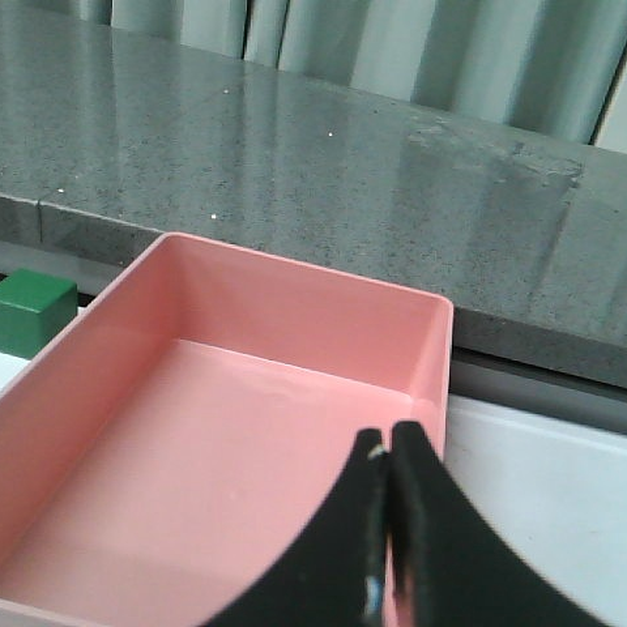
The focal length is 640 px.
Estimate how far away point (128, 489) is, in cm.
41.9
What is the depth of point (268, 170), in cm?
70.6
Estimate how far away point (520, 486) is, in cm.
50.4
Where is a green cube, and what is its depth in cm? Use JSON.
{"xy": [30, 306], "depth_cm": 49.1}
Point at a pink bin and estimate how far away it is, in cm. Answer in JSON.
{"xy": [161, 451], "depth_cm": 45.2}
